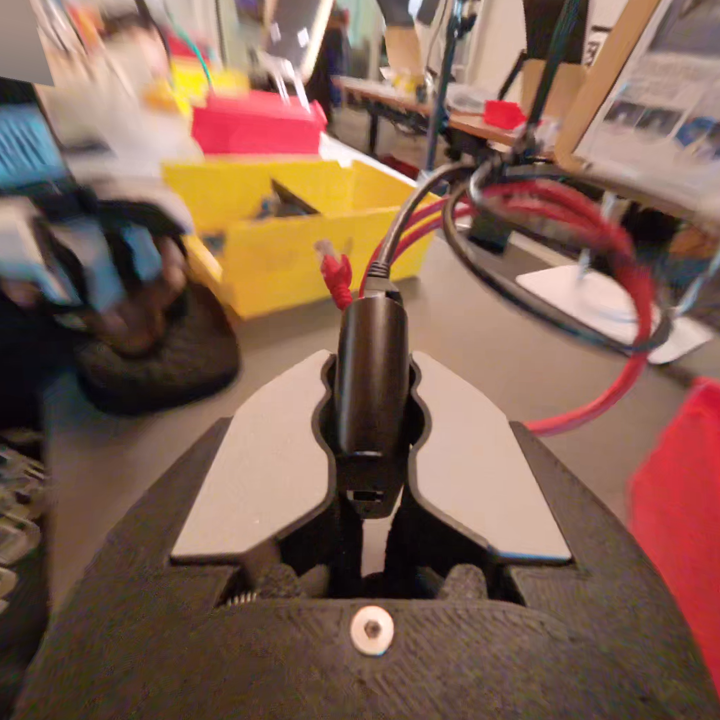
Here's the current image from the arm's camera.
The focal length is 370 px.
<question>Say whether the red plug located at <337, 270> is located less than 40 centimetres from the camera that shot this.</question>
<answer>Yes.</answer>
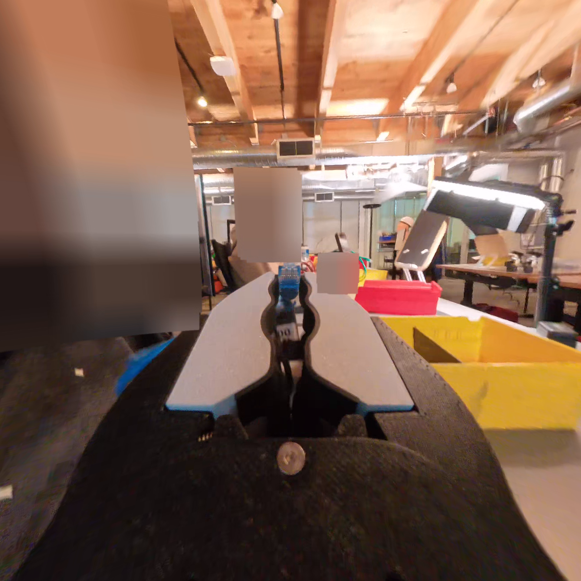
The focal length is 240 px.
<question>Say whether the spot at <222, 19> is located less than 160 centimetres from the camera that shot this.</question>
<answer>No.</answer>
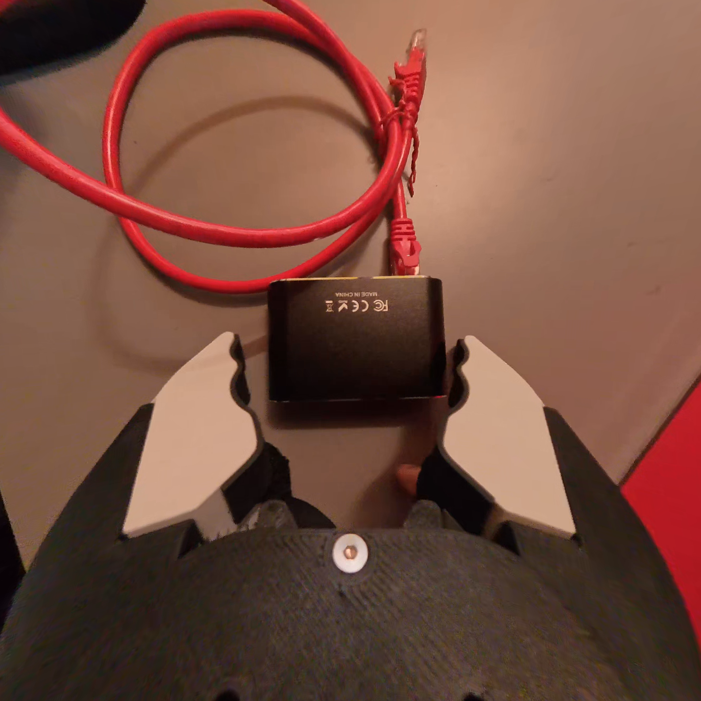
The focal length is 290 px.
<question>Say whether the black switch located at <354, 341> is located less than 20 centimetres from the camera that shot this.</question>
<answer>Yes.</answer>
